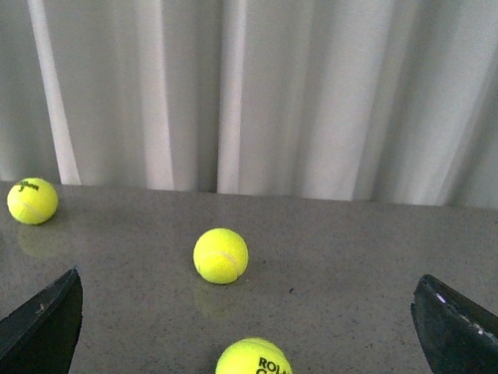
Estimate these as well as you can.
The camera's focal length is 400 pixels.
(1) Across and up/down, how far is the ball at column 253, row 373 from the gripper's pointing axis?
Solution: The gripper should go 1.1 in to the right and 8.5 in down.
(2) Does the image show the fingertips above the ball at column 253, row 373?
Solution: Yes.
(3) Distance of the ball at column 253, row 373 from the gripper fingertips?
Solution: I'd put it at 9.9 in.
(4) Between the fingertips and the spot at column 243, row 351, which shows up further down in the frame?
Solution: The spot at column 243, row 351 is further down in the frame.
